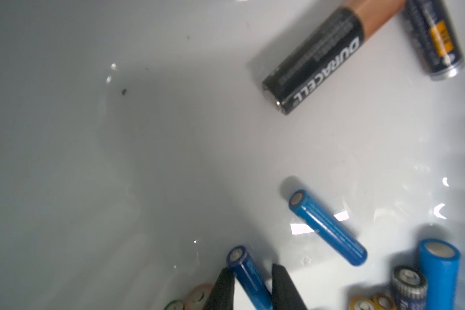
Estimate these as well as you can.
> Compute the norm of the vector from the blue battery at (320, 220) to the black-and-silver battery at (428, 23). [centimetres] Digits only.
7.5
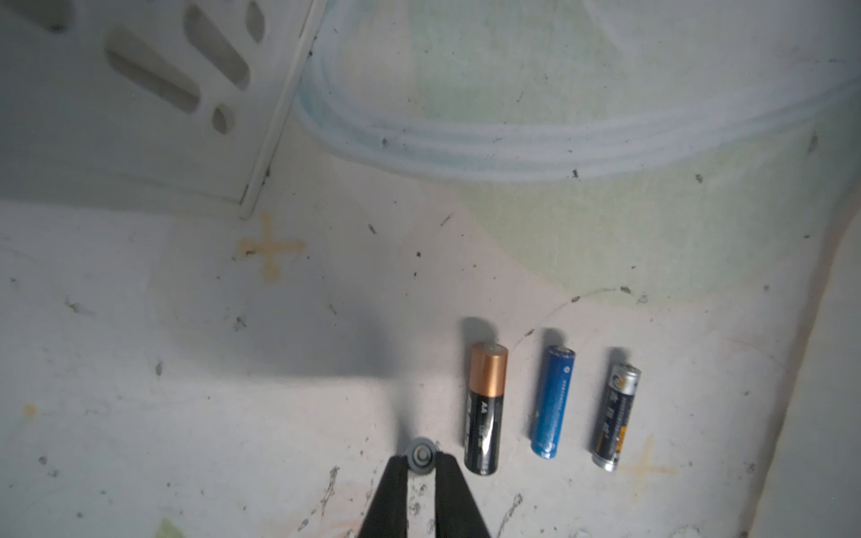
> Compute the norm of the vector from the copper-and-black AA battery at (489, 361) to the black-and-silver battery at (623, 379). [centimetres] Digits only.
5.9
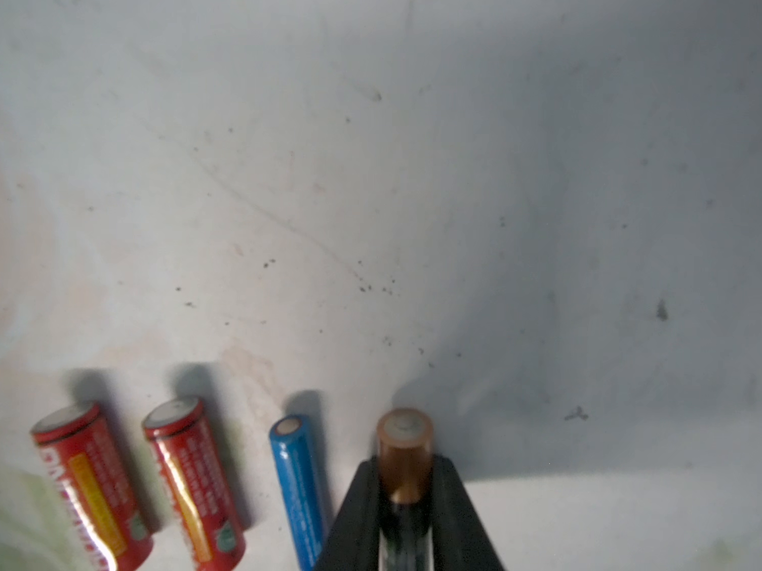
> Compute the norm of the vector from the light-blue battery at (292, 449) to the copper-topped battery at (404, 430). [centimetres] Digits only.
2.9
